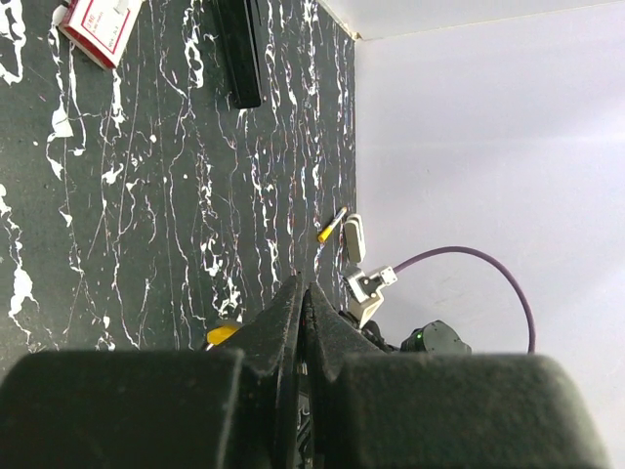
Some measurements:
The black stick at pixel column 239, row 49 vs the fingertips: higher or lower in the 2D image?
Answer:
higher
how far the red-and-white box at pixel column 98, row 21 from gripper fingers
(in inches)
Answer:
9.6 in
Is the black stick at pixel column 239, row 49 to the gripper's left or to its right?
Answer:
left
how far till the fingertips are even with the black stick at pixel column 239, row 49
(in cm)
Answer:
33.0 cm
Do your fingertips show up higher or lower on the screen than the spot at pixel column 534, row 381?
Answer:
higher
